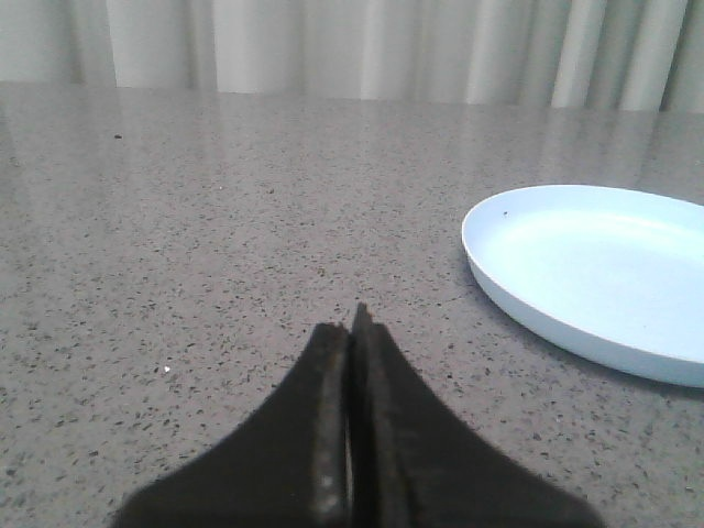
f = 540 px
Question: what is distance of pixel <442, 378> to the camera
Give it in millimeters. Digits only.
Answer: 221

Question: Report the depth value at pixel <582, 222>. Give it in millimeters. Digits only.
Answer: 363

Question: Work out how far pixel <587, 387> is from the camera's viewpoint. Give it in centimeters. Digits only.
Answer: 22.1

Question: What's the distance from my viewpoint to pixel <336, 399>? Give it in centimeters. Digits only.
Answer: 8.6

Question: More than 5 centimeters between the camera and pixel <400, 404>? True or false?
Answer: True

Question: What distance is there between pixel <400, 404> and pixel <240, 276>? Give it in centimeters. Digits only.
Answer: 21.4

